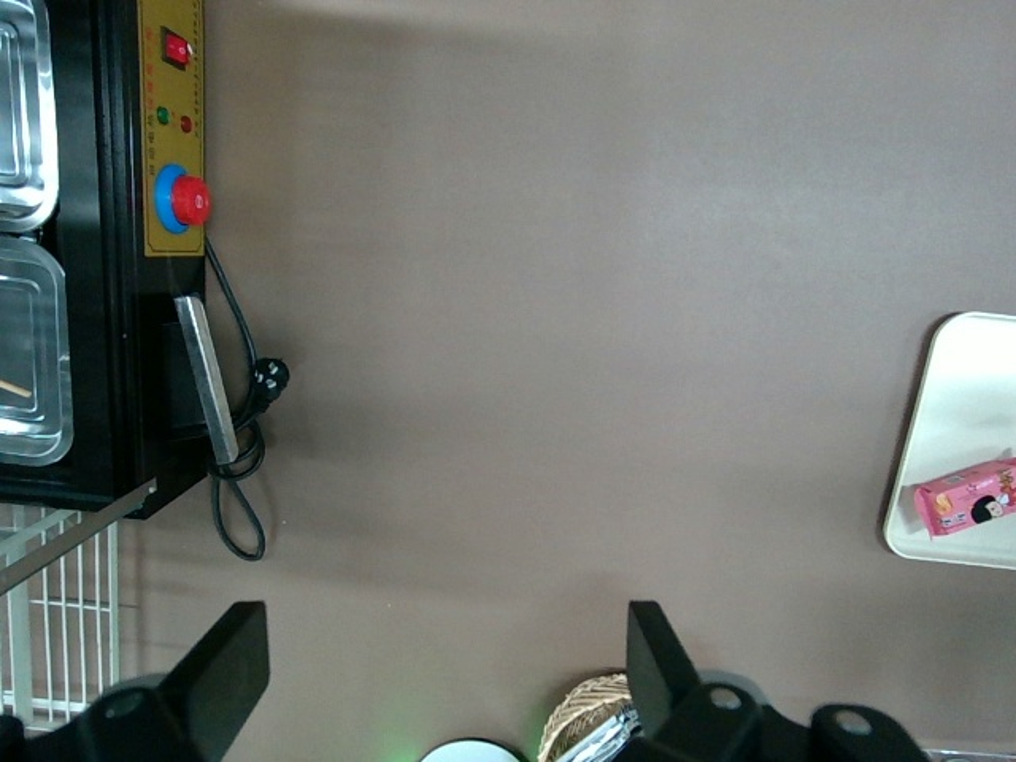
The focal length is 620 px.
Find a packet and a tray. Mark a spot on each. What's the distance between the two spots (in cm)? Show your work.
Packet: pixel (964, 500), depth ≈ 57.9 cm
Tray: pixel (969, 399), depth ≈ 60.0 cm
Gap across the image ≈ 9.8 cm
Depth gap = 60.0 - 57.9 = 2.1 cm
Distance = √(gap across the image² + depth gap²) = √(9.8² + 2.1²) = 10.0 cm
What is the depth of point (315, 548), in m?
0.662
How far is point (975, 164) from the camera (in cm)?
55.9
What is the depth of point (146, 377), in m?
0.492
